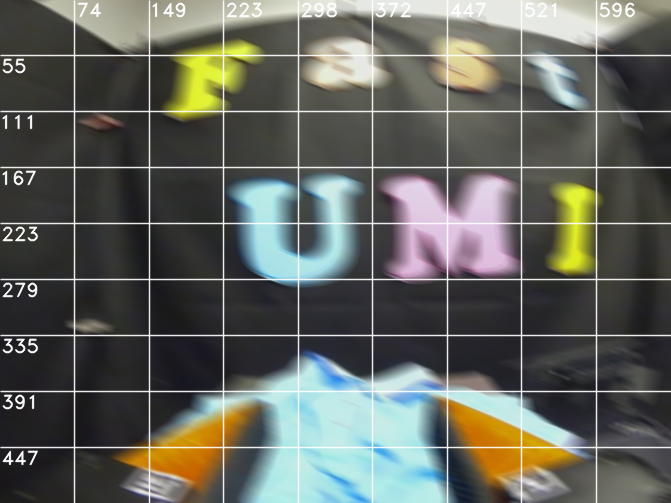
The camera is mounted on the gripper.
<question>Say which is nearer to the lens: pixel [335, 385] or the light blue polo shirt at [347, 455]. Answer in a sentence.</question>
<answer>In this photo, of pixel [335, 385] and the light blue polo shirt at [347, 455], the one closer to the camera is the light blue polo shirt at [347, 455].</answer>
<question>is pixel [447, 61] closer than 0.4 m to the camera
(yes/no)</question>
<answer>No</answer>
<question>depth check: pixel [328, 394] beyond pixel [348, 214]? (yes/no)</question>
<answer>No</answer>
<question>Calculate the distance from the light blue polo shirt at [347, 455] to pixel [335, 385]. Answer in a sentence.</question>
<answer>A string stretched from the light blue polo shirt at [347, 455] to pixel [335, 385] would measure 0.133 m.</answer>
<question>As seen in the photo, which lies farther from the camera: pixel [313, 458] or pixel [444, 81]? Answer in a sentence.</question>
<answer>When pixel [313, 458] and pixel [444, 81] are compared by camera distance, the farther is pixel [444, 81].</answer>
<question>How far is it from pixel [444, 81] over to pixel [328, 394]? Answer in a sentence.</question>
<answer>Measured in 3D, the distance from pixel [444, 81] to pixel [328, 394] is 1.002 m.</answer>
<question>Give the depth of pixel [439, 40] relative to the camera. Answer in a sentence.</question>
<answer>Pixel [439, 40] lies at roughly 0.883 m from the camera.</answer>
